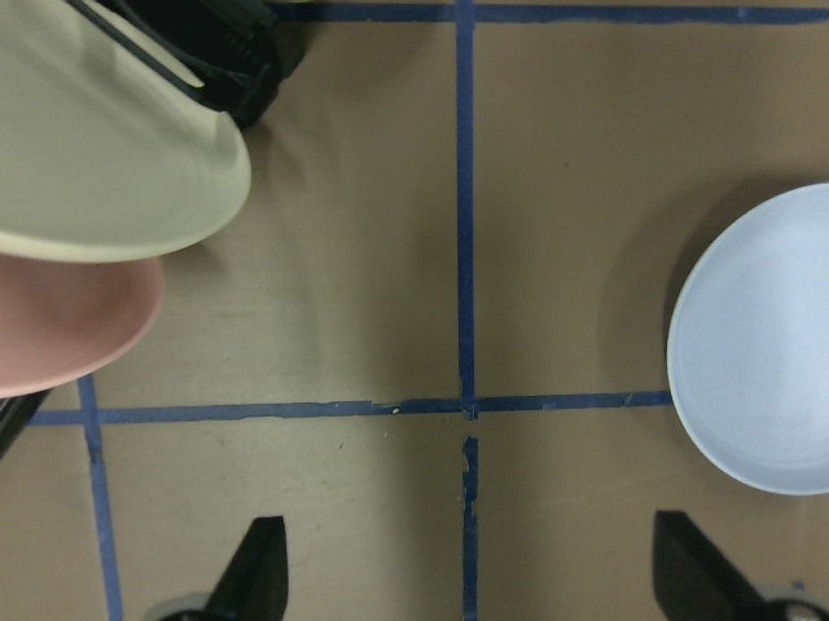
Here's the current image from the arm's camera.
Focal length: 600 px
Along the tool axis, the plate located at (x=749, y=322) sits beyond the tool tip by 9in.
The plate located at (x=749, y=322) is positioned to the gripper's right.
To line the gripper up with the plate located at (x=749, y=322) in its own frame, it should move 8in to the right and 1in up.
